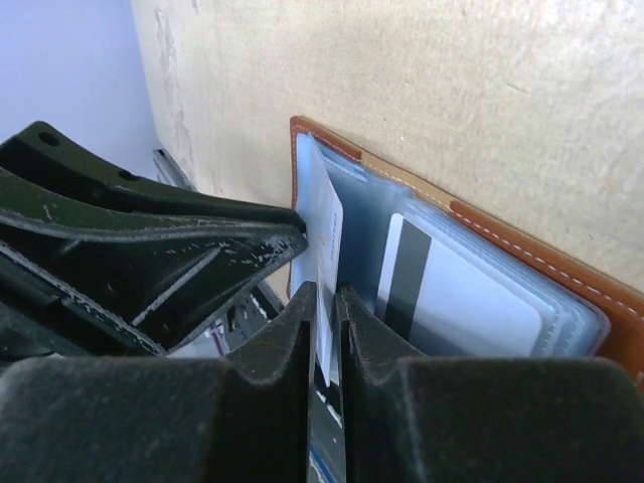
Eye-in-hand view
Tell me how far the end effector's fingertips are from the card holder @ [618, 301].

About 9.3 centimeters

